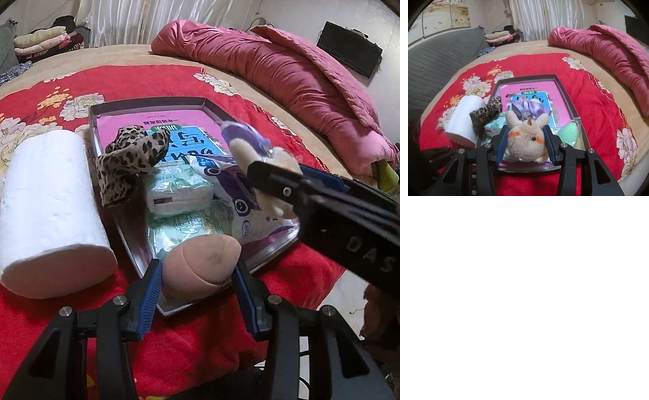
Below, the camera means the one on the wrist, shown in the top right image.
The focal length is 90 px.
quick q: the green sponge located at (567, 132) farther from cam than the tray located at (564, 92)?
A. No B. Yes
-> A. No
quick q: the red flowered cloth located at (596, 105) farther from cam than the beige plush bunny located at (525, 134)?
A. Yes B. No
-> A. Yes
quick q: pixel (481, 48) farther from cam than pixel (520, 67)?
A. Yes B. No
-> A. Yes
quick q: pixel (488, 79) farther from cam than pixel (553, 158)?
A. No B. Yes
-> B. Yes
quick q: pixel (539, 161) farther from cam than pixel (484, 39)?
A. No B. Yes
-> A. No
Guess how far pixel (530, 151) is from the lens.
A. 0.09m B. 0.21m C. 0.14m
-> A. 0.09m
